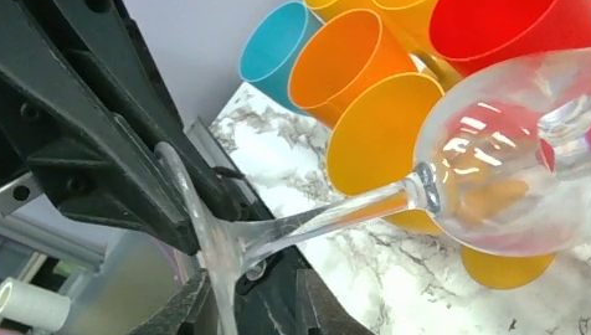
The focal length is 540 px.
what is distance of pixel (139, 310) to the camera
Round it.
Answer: Roughly 74cm.
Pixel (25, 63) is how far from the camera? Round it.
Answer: Roughly 15cm.
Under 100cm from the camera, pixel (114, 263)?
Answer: Yes.
